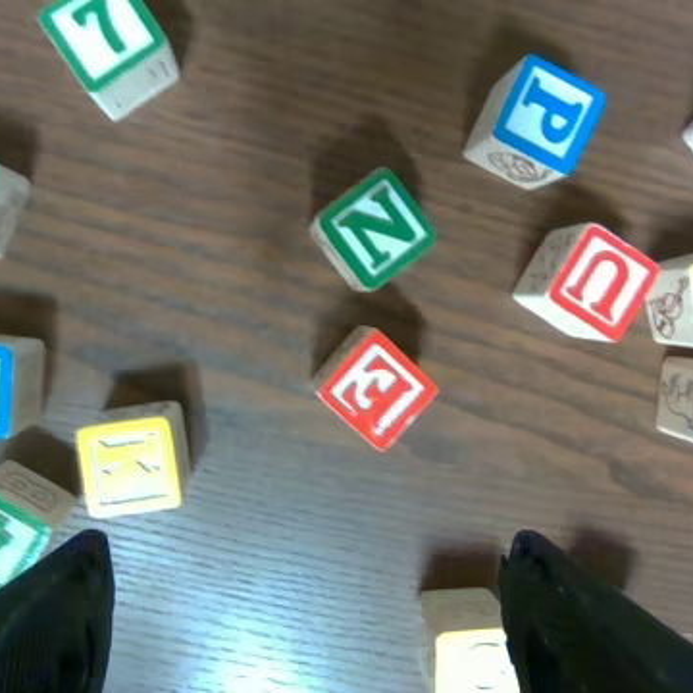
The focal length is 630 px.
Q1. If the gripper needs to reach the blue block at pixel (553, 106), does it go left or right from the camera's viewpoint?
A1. Right.

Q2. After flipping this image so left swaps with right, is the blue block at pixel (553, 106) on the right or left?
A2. Left.

